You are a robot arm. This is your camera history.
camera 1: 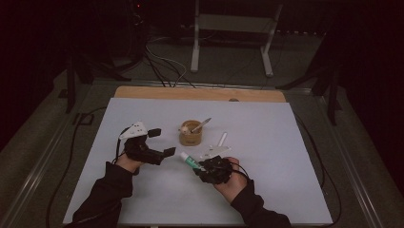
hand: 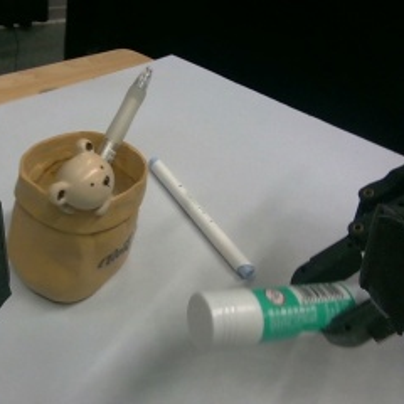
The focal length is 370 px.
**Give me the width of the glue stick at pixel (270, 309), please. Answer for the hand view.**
23 mm

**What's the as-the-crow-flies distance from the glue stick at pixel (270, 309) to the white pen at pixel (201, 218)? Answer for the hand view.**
141 mm

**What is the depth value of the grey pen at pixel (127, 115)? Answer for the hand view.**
227 mm

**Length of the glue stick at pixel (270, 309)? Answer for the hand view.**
80 mm

